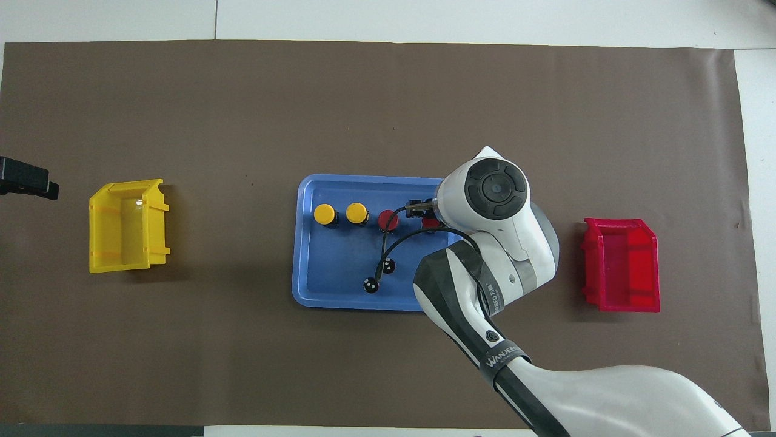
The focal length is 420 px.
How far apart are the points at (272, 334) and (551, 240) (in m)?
0.59
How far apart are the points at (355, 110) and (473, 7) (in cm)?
34.9
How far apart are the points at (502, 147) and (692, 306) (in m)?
0.50
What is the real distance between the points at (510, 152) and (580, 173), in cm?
15.2
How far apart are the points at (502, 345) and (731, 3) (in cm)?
100.5
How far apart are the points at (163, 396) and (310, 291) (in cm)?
34.9
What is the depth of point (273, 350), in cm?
83.3
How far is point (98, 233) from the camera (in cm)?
78.9
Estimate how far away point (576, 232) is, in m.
0.85
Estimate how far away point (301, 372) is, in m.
0.82
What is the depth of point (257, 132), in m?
0.88
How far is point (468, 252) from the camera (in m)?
0.49
